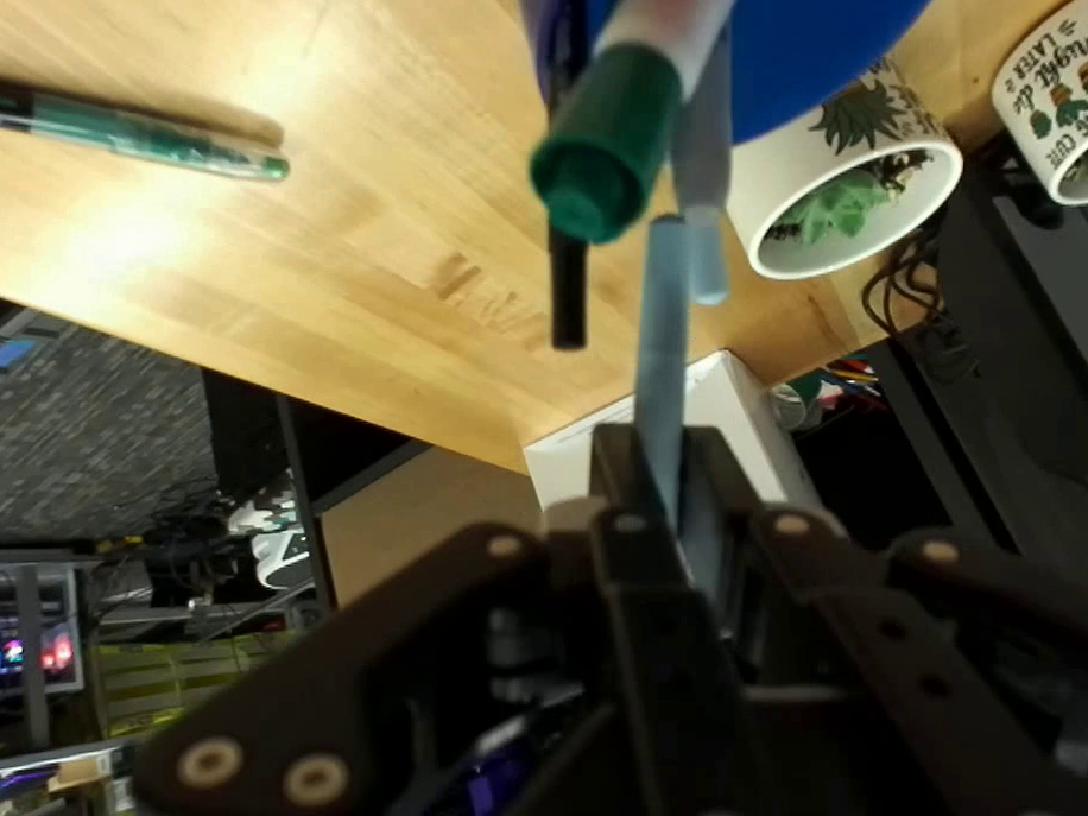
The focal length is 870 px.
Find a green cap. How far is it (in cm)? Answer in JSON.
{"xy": [598, 158], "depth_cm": 10.9}
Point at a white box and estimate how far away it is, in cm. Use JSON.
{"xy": [725, 392], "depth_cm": 55.2}
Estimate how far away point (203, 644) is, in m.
3.63
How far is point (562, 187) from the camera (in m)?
0.11
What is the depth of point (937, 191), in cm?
32.6
